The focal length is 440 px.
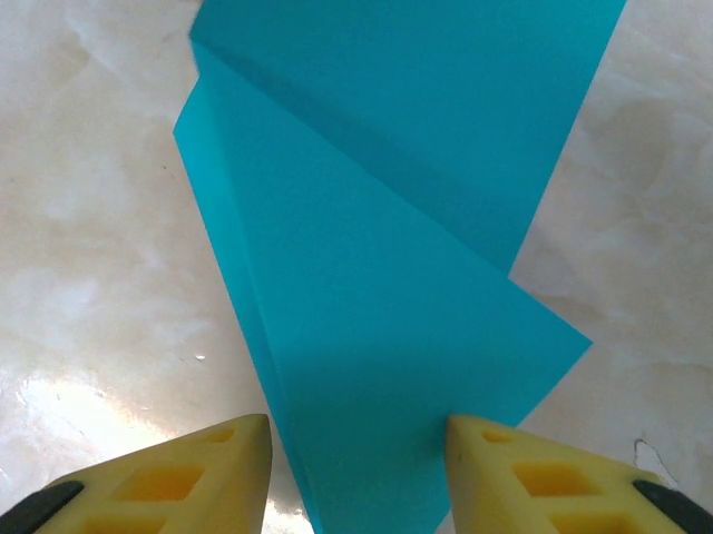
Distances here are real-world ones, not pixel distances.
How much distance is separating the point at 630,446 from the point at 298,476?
9.0 cm

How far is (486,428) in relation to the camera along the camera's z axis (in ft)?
0.27

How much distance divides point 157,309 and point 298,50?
77 millimetres

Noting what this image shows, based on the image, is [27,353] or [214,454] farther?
[27,353]

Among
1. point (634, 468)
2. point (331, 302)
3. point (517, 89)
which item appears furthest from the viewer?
point (517, 89)

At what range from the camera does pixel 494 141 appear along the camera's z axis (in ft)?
0.38

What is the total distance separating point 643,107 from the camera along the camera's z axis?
0.12 metres

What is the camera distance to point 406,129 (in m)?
0.11

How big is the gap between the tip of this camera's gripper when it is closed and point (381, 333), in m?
0.02

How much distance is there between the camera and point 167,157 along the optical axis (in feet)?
0.38

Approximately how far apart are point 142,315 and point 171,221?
0.084ft

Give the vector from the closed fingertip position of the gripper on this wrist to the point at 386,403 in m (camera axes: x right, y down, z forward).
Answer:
(0.006, -0.006, 0.005)

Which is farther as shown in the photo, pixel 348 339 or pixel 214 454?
pixel 348 339

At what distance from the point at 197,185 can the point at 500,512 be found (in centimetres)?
9.9

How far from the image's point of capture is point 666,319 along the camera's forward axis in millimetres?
121

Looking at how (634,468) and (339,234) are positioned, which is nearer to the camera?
(634,468)

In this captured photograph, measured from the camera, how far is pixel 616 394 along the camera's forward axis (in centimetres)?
11.9

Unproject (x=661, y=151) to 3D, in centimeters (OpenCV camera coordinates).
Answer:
(8.6, -3.4, 12.2)

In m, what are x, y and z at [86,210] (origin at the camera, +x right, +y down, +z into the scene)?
(-0.072, -0.016, 0.115)

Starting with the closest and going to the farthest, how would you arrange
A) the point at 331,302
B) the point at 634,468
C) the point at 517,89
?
1. the point at 634,468
2. the point at 331,302
3. the point at 517,89

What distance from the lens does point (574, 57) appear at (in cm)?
12.1

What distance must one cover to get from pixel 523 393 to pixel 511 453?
0.131 ft

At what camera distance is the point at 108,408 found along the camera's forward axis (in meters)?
0.11

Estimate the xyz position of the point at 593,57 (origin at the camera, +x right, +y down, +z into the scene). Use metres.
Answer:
(0.066, -0.060, 0.122)

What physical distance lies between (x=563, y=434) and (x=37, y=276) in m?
0.15

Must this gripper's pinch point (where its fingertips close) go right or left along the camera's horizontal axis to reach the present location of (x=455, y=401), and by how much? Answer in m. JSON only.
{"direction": "right", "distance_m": 0.022}

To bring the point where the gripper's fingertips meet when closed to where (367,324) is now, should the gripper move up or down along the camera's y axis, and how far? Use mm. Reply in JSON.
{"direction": "up", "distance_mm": 24}
